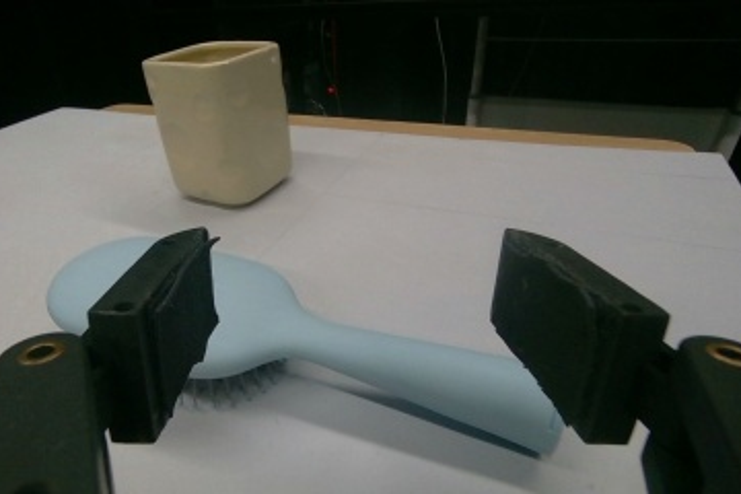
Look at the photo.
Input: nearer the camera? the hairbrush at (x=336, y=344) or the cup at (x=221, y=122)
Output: the hairbrush
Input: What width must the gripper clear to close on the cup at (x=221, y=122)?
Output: 0.095 meters
